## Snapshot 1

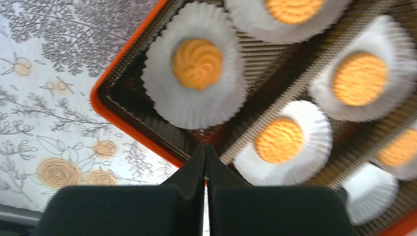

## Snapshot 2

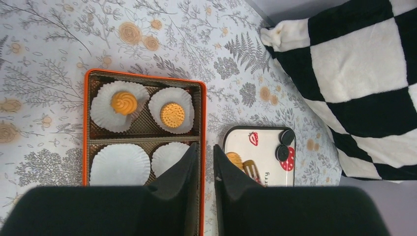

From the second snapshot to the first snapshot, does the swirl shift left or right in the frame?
Right.

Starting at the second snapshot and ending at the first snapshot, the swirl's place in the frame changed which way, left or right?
Right.

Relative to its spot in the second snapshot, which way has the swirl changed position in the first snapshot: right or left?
Right.

